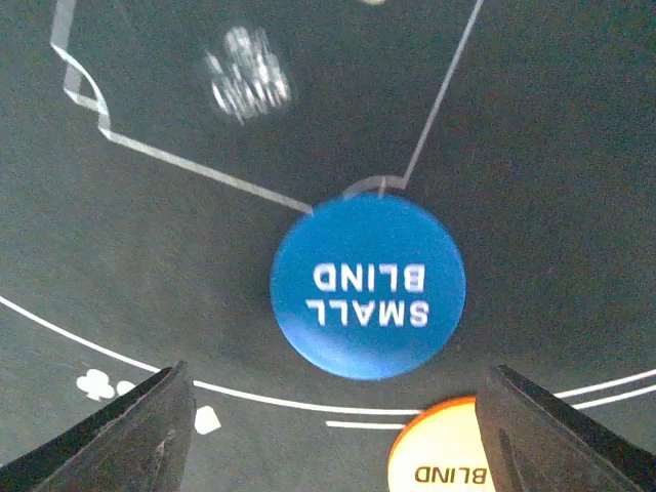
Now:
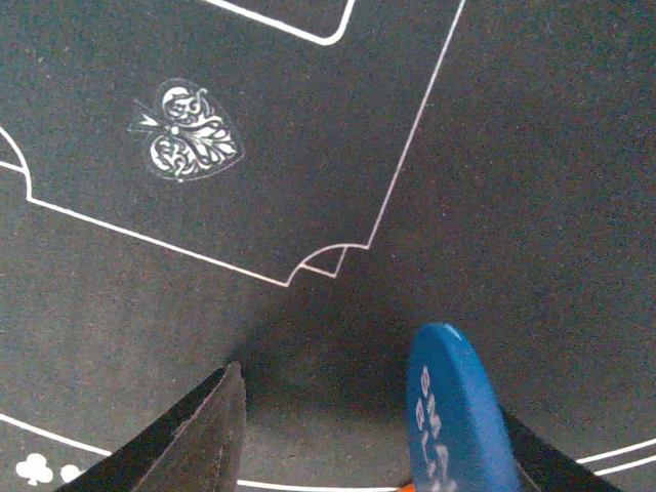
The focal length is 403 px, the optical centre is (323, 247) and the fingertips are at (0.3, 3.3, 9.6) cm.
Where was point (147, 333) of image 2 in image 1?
[202, 259]
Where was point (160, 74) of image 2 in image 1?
[224, 15]
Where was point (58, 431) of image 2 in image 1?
[119, 350]
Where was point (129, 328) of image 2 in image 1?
[186, 253]
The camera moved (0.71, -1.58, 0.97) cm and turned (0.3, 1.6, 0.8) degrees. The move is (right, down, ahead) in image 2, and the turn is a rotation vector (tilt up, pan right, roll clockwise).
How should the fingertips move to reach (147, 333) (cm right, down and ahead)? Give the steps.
Same point in image 1: (202, 259)
Lens distortion: small
Corrected for the turn = (202, 259) rotated by (-0.3, -1.6, -0.8) degrees = (190, 263)
Shift in y = 263 - 333 = -70 px
Pixels from centre = 263 - 247 = 16 px
Depth = (focal length * move down - pixels from centre * move ahead) / shift = (403 * (-1.58) - 16 * 0.97) / (-70) = (-636.74 - 15.52) / (-70) = -652.26 / (-70) = 9.3 cm
Right of the camera = (x - centre x) * depth / focal length = (147 - 323) * 9.3 / 403 = -4.1 cm
Down from the camera = (y - centre y) * depth / focal length = (333 - 247) * 9.3 / 403 = 2.0 cm
From the fingertips = (right, down, depth) - fingertips = (-4.1, 2.0, 9.3) - (0.3, 3.3, 9.6) = (-4.4, -1.3, -0.3) cm
If I closed now, would that point be between the fingertips? maybe
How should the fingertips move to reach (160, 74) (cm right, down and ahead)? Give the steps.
Same point in image 1: (224, 15)
Lens distortion: small
Corrected for the turn = (224, 15) rotated by (-0.3, -1.6, -0.8) degrees = (209, 18)
Shift in y = 18 - 74 = -56 px
Pixels from centre = 18 - 247 = -229 px
Depth = (focal length * move down - pixels from centre * move ahead) / shift = (403 * (-1.58) - (-229) * 0.97) / (-56) = (-636.74 - (-222.13)) / (-56) = -414.61 / (-56) = 7.4 cm
Right of the camera = (x - centre x) * depth / focal length = (160 - 323) * 7.4 / 403 = -3.0 cm
Down from the camera = (y - centre y) * depth / focal length = (74 - 247) * 7.4 / 403 = -3.2 cm
From the fingertips = (right, down, depth) - fingertips = (-3.0, -3.2, 7.4) - (0.3, 3.3, 9.6) = (-3.3, -6.5, -2.2) cm
If I closed now, would that point be between the fingertips? no
